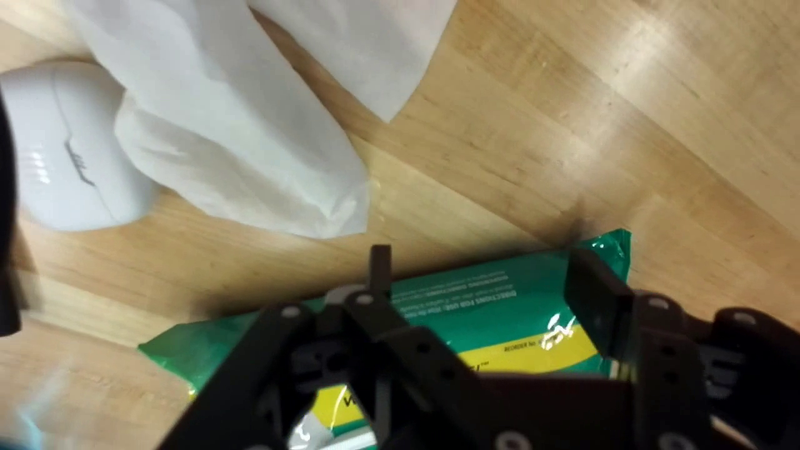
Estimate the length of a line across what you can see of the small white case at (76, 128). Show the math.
Real span ≈ 6.1 cm
Edges: (65, 62), (94, 229)
Span in pixels = sqrt((94 - 65)^2 + (229 - 62)^2) = 169 px
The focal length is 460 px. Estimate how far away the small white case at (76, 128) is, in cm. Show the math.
Distance = focal length * real span / span in pixels = 460 * 6.1 / 169 = 16.6 cm
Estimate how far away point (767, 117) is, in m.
0.235
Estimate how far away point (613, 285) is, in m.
0.137
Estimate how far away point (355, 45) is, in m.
0.186
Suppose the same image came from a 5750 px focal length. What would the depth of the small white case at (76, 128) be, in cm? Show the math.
Distance = focal length * real span / span in pixels = 5750 * 6.1 / 169 = 207.5 cm
